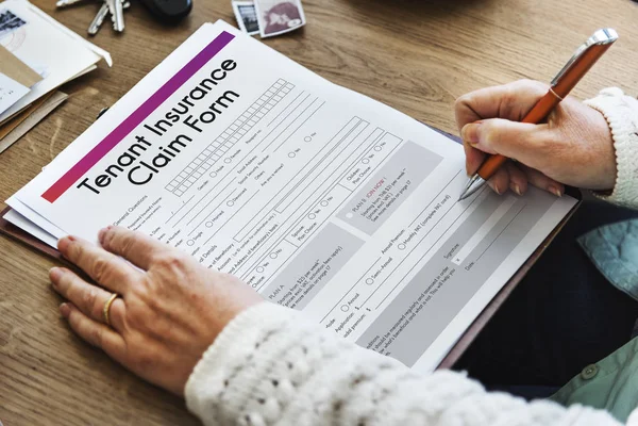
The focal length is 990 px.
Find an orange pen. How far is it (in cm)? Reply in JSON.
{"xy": [550, 98], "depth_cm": 56.6}
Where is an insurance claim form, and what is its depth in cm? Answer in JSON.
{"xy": [297, 196], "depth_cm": 58.4}
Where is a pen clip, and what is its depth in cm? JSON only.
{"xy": [586, 46], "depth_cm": 53.4}
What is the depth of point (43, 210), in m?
0.578
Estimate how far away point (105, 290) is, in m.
0.552
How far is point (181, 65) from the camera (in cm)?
63.3
